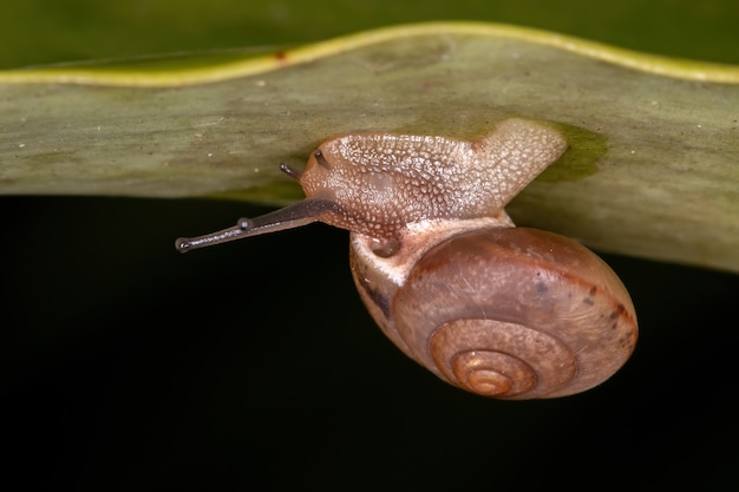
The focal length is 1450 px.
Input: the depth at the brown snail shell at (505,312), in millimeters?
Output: That's 71 millimeters.
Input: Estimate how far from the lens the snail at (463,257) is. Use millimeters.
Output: Roughly 72 millimeters from the viewpoint.
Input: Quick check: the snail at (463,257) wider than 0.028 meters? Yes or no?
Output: No
